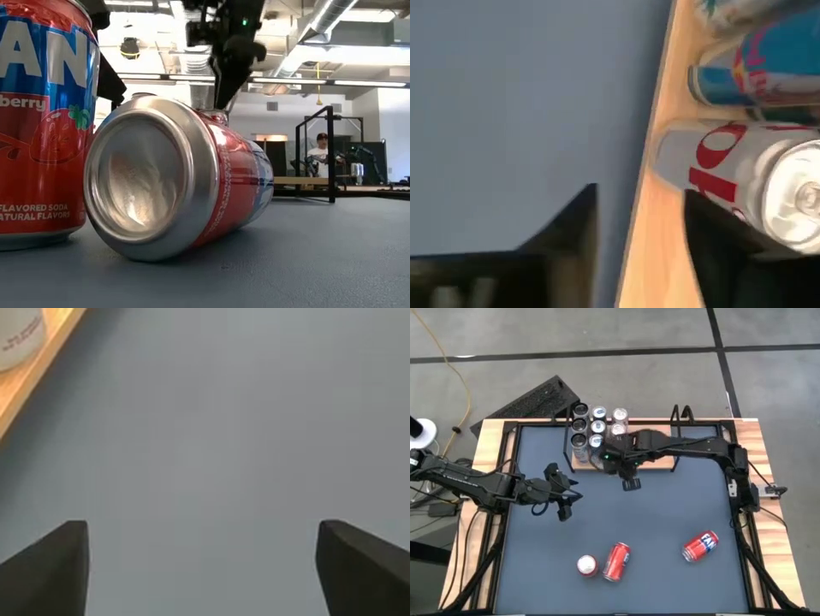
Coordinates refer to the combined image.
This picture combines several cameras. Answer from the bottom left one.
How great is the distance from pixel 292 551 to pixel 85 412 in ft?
0.464

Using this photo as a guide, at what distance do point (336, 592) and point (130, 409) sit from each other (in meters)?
0.231

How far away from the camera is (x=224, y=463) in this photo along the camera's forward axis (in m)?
0.295

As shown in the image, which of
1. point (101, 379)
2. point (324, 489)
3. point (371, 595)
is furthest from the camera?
point (101, 379)

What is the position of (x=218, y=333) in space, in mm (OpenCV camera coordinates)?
(8, -84, 350)

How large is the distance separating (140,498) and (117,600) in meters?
0.056

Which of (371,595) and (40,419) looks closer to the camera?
(371,595)

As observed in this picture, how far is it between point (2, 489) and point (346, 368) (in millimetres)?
217

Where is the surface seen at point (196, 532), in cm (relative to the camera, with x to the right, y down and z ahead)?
(-0.5, 3.6, 27.2)

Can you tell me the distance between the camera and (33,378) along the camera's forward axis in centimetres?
27.5

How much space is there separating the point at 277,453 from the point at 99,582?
0.391 feet

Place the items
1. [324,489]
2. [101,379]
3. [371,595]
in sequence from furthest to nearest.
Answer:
[101,379] > [324,489] > [371,595]

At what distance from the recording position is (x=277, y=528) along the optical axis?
10.88 inches

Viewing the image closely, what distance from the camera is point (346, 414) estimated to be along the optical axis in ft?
1.043

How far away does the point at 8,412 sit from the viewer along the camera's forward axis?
0.259 m

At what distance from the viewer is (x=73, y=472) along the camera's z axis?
288mm

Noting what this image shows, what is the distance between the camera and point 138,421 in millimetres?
308

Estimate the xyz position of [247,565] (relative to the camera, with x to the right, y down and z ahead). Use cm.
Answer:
(2.0, 5.0, 26.4)

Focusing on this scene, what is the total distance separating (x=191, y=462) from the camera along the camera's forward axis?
0.968ft

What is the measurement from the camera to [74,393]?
318 millimetres

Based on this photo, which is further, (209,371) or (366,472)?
(209,371)

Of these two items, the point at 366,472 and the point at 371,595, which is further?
the point at 366,472

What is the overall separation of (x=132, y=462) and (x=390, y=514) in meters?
0.138
